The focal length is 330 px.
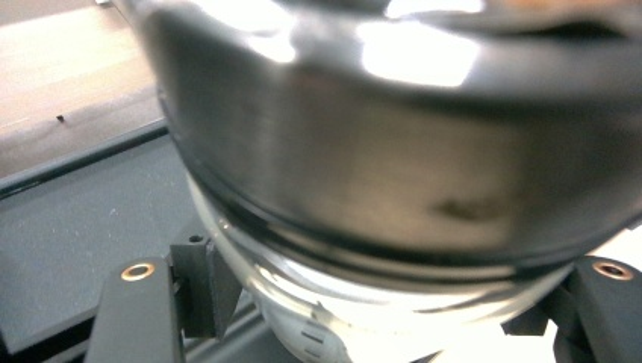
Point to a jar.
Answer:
[379,188]

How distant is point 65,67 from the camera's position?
3.817 ft

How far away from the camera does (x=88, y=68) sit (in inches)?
48.02

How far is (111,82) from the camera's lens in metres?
1.344

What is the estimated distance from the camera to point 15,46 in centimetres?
103.5
